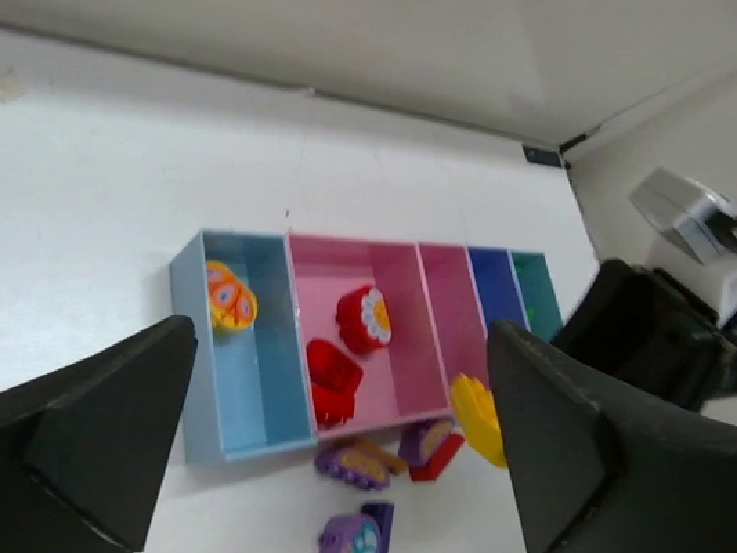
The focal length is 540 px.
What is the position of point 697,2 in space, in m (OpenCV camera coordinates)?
(0.393, -0.328, 0.645)

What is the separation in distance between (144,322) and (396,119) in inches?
16.77

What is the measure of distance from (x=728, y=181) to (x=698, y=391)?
71.3 cm

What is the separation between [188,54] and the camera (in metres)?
0.532

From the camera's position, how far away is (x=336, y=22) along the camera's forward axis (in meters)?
0.540

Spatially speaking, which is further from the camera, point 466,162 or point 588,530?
point 466,162

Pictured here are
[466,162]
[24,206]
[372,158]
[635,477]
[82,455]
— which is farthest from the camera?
[466,162]

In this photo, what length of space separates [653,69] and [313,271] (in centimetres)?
60.5

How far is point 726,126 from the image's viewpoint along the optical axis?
0.845 meters

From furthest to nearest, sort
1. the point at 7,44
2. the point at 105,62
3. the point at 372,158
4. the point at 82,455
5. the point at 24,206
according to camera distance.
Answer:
1. the point at 372,158
2. the point at 105,62
3. the point at 7,44
4. the point at 24,206
5. the point at 82,455

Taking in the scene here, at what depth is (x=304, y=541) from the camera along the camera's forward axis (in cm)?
45.0

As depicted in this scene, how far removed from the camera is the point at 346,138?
63.7cm

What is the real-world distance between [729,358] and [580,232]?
25.82 inches

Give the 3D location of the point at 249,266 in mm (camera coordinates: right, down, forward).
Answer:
(-107, -9, 485)

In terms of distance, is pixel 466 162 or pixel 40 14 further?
pixel 466 162

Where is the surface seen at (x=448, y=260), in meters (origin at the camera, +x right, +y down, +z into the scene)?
(0.089, -0.018, 0.604)

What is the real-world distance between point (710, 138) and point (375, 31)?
2.015 ft

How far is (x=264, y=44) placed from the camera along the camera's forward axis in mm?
548

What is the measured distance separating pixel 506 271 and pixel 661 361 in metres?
0.354

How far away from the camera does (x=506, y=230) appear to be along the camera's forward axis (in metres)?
0.779

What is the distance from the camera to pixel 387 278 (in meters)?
0.570

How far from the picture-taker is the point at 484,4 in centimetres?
56.5
